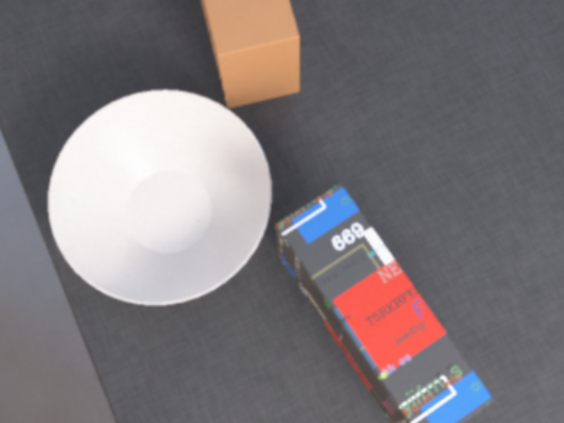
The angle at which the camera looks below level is 75 degrees.
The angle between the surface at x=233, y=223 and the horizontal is 43 degrees.
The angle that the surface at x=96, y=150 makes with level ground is 47 degrees.
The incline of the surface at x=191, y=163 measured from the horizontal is 41 degrees.
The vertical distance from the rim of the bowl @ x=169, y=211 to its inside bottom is 4.6 centimeters.
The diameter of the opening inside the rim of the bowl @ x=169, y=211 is 15.0 centimeters.
